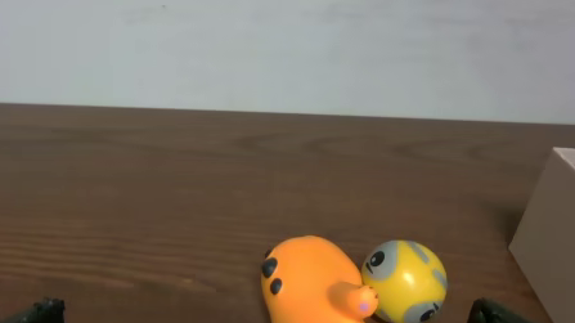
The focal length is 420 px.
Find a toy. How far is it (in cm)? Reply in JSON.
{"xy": [404, 272], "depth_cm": 28.0}
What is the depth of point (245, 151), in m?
0.51
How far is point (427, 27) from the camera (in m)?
0.54
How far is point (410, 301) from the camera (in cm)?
27.7
